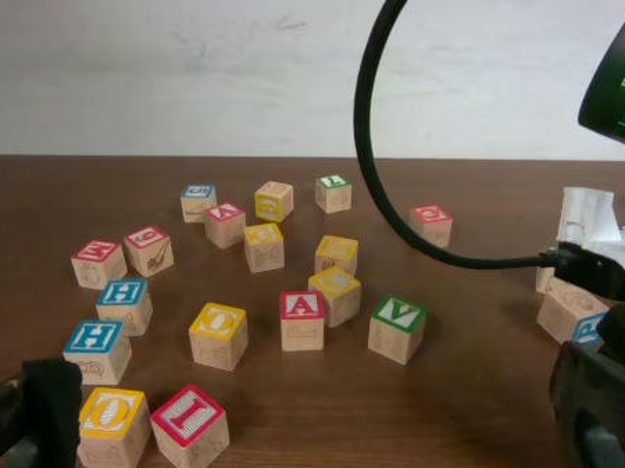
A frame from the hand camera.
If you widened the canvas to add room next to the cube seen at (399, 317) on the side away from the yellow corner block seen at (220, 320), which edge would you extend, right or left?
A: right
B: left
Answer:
A
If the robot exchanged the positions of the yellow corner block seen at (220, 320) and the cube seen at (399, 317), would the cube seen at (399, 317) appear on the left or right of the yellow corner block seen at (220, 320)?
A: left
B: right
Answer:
A
